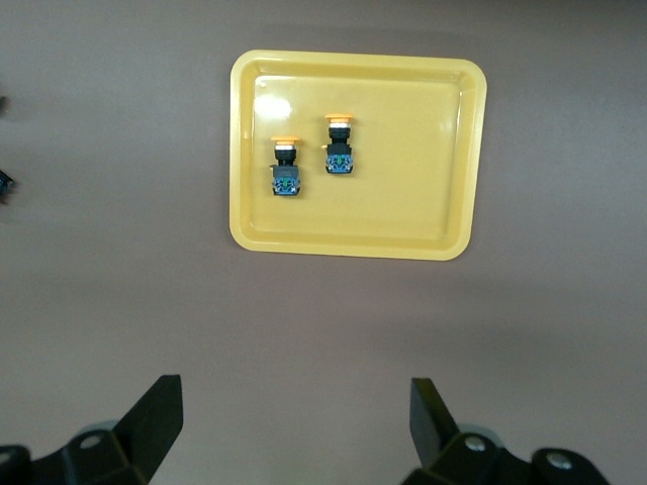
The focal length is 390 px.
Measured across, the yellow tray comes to 33.4 centimeters.
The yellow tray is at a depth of 56.1 centimeters.
